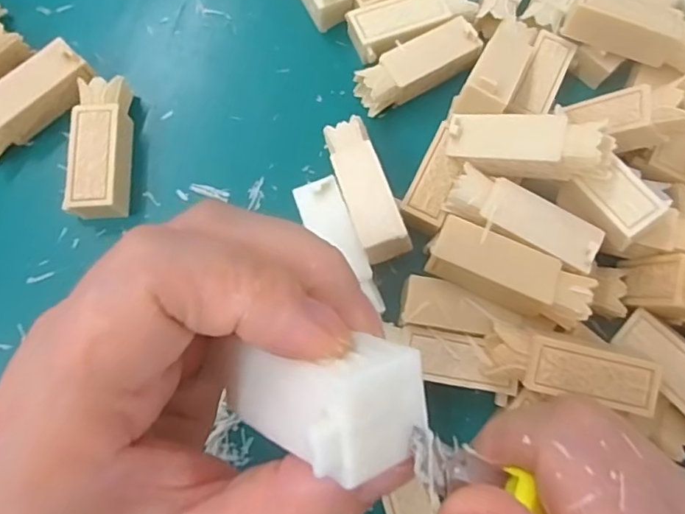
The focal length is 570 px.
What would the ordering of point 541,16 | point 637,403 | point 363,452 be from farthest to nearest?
point 541,16
point 637,403
point 363,452

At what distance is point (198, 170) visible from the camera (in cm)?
26.5

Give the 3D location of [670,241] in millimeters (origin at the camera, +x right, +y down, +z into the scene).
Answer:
(131, -7, 219)

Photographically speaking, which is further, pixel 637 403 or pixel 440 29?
pixel 440 29

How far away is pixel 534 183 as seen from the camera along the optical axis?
0.244 metres

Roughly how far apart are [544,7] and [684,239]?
0.127m

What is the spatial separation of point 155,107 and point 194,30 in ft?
0.148

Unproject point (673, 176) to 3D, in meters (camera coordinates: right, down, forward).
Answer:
(0.149, -0.036, 0.243)

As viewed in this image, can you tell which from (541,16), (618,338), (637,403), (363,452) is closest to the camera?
(363,452)

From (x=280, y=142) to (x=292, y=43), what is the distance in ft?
0.180

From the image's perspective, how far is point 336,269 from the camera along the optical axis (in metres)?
0.122

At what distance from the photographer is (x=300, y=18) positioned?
0.279m

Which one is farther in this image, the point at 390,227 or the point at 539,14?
the point at 539,14

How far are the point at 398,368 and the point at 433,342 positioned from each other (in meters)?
0.125

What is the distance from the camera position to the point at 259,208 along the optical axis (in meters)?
0.260

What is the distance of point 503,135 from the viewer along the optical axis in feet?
0.712

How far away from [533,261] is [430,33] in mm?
119

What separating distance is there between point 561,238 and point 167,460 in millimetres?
159

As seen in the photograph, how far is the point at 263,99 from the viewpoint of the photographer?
10.75 inches

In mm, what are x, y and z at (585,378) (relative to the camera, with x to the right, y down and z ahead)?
(88, 43, 207)

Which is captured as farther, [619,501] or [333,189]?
[333,189]

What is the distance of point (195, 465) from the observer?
128 millimetres

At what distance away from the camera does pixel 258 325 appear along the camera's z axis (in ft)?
0.341
